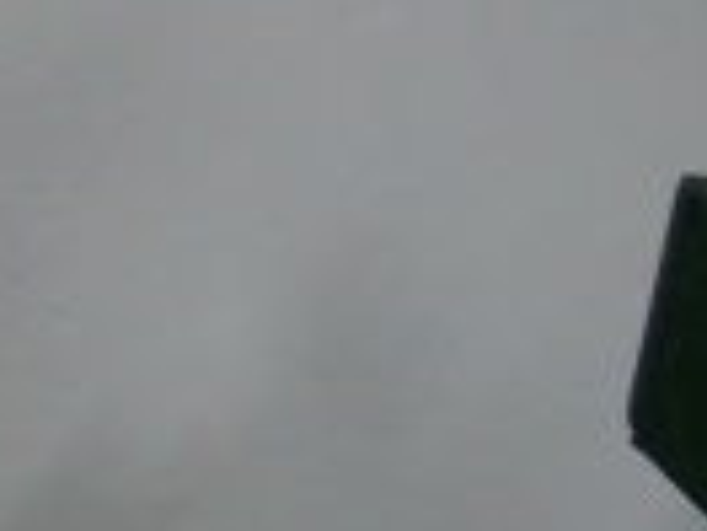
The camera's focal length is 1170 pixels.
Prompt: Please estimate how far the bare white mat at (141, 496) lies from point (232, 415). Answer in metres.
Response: About 0.017 m apart.

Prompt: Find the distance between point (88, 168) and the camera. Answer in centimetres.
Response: I'd say 17.2 cm.

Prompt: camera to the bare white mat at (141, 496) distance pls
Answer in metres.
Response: I'd say 0.148 m.

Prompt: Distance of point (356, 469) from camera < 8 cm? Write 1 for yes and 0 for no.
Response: 0

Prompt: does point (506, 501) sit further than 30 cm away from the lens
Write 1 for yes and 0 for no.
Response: 0

